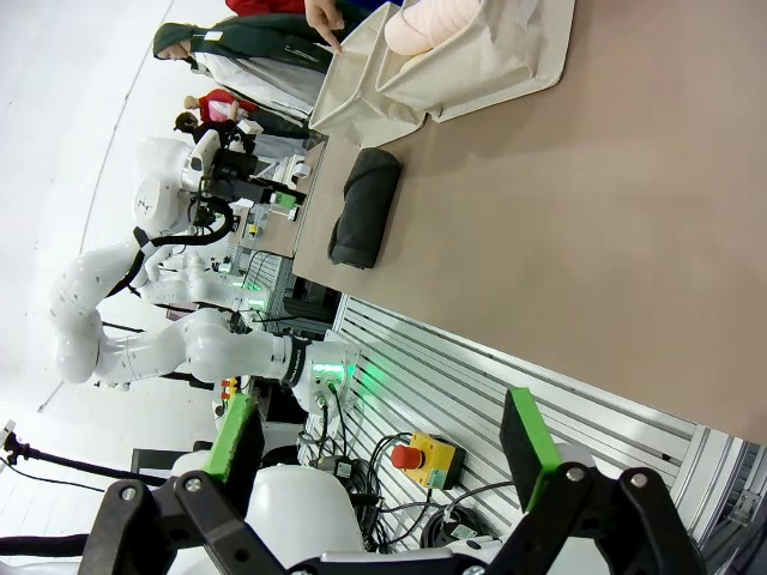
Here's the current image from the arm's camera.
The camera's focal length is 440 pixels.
Operator: Give the true size of the grey towel @ column 366, row 210 along its longest axis. Give it in cm.
Robot: Around 20.9 cm long.
Operator: What depth does the camera see the baskets @ column 456, row 61 at, in cm?
Robot: Maybe 46.5 cm.
Operator: Any idea how wide the grey towel @ column 366, row 210 is, in cm?
Robot: Around 7.8 cm, I'd say.
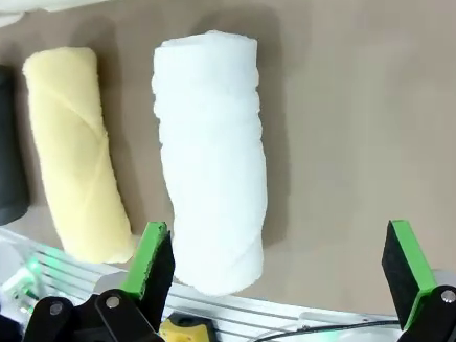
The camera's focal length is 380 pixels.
Operator: What depth does the camera see the white towel @ column 210, row 192 at, in cm?
Robot: Maybe 27.3 cm.
Operator: Any idea how wide the white towel @ column 210, row 192 is, in cm?
Robot: Around 8.2 cm, I'd say.
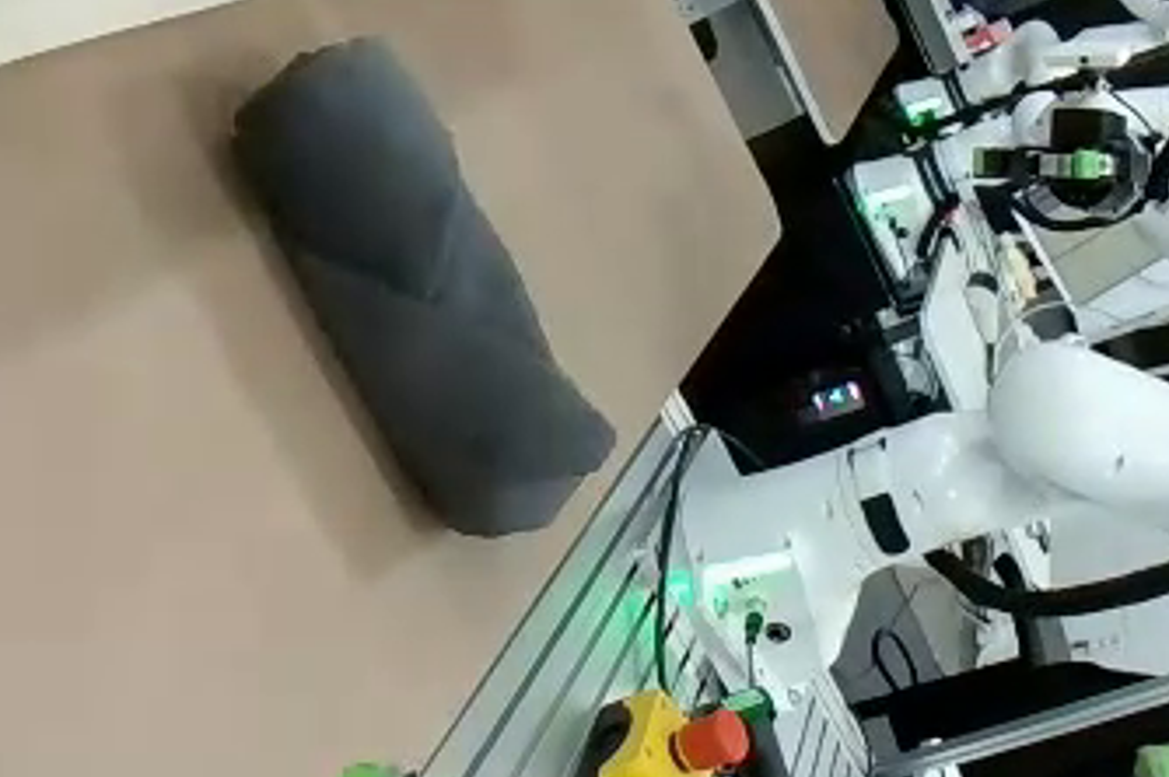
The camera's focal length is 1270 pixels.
Operator: What depth does the camera see the grey towel @ column 421, row 278 at, in cm?
Robot: Maybe 47.8 cm.
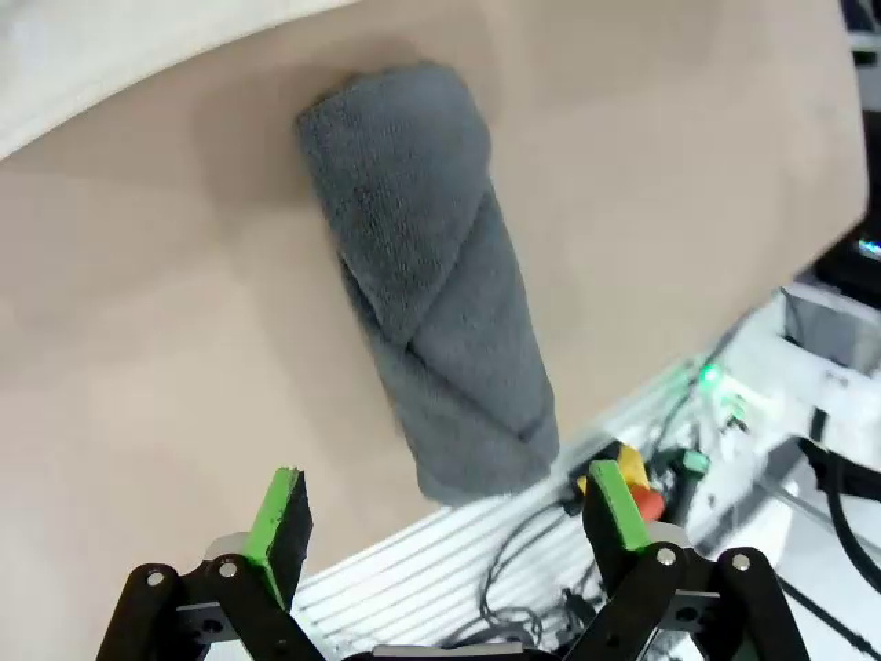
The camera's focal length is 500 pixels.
Operator: What depth does the camera see the grey towel @ column 428, row 276 at, in cm?
Robot: Maybe 19.8 cm.
